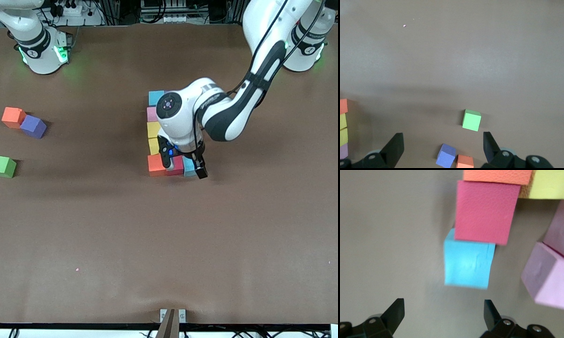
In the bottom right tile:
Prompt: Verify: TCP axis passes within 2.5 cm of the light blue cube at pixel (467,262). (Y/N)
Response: N

